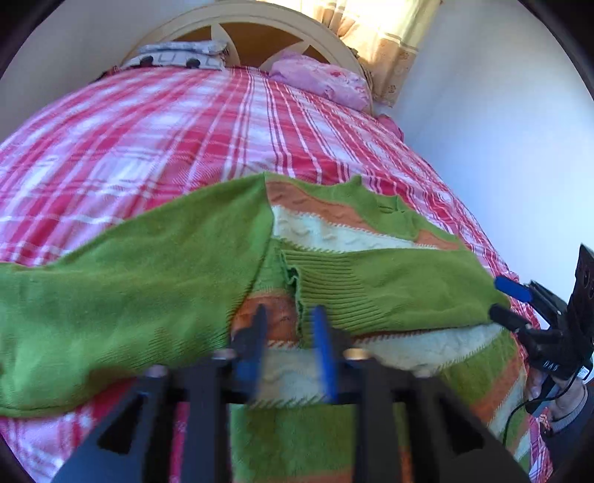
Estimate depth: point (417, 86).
Around 1.16 m.
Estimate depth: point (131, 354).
Around 0.08 m.
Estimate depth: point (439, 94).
Around 1.19 m.
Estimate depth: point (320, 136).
Around 0.42 m.
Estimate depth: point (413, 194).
Around 0.38 m.
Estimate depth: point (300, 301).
Around 0.14 m.
